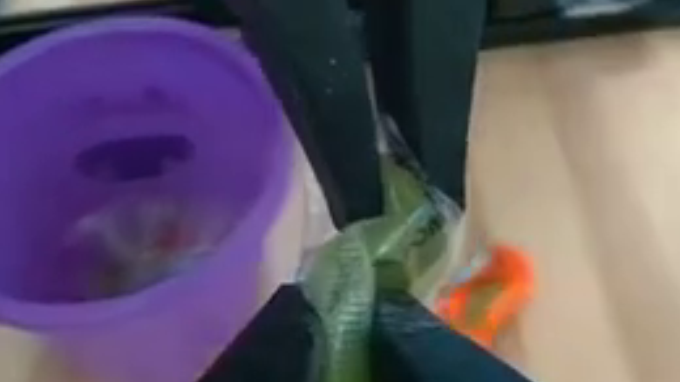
Question: Depth reading at the spot at (406, 119)?
Answer: 4.2 inches

Question: I wonder if the spot at (534, 257) is further away from the camera than the spot at (443, 37).
Answer: yes

Question: Report the point-to-point distance between the spot at (77, 291) and the spot at (239, 194).
Answer: 3.9 inches

Question: What's the distance to the spot at (221, 236) from the camera position?
Answer: 16.9 inches

Question: Quick one: depth of the spot at (239, 194)?
Answer: 17.1 inches

Question: Distance from the spot at (221, 236) to the spot at (534, 257)?
Answer: 6.7 inches

Question: Say the depth of the spot at (137, 147).
Answer: 17.7 inches

